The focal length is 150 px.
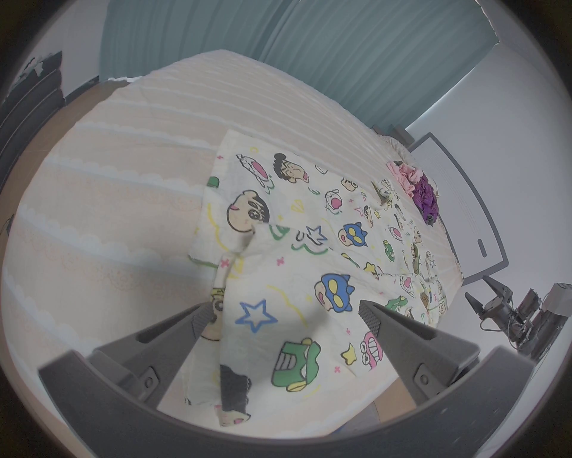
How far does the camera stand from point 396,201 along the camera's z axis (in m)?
0.435

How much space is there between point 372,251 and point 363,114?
1843mm

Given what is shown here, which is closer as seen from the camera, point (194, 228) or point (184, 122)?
point (194, 228)

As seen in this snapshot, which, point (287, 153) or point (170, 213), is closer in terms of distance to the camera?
point (170, 213)

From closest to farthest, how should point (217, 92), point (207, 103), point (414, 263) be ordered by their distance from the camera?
1. point (207, 103)
2. point (217, 92)
3. point (414, 263)

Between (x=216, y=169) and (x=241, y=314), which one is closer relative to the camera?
(x=241, y=314)

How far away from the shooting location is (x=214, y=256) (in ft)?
0.384

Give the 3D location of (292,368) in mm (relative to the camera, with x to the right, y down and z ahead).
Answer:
(5, 101, 89)

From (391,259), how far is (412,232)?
9.58 inches

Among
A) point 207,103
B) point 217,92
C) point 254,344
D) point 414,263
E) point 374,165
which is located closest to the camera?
point 254,344

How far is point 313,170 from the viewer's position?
256 millimetres

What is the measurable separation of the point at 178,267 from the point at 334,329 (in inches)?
5.63

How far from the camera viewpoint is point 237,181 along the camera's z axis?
0.160 metres

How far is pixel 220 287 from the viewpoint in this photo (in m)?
0.110

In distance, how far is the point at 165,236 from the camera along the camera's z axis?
110 mm

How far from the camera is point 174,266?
0.342 feet

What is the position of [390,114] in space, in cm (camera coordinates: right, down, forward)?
(121.2, -131.7, 132.0)

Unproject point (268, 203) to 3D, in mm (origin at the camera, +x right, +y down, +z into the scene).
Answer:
(-18, -27, 167)

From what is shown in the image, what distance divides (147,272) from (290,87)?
32.05 inches

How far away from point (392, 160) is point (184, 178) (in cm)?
113.5

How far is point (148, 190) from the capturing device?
11.7 centimetres

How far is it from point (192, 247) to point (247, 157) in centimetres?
13.8

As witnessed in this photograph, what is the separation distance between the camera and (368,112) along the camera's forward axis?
4.315 ft
